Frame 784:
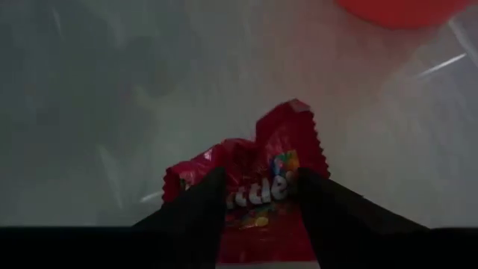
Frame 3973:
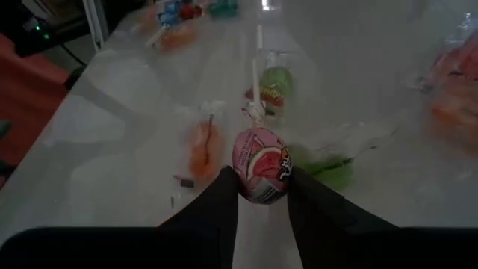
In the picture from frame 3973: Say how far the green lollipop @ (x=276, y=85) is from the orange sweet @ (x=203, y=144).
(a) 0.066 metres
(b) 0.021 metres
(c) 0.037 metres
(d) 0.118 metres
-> a
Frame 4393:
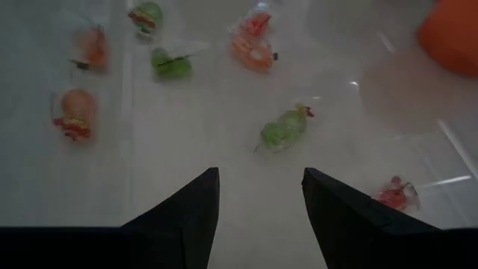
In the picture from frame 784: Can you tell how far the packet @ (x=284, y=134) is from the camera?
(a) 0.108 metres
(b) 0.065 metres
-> a
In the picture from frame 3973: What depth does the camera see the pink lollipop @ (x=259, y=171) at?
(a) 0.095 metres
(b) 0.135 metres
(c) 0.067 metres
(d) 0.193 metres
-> a
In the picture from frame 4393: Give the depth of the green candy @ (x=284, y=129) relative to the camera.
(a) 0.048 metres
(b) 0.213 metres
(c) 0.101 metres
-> b
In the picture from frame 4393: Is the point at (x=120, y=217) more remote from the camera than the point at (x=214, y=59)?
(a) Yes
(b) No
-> b
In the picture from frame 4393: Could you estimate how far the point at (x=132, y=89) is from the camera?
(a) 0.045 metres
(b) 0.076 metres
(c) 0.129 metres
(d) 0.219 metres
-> d
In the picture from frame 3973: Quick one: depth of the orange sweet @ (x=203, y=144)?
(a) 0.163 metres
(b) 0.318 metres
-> a
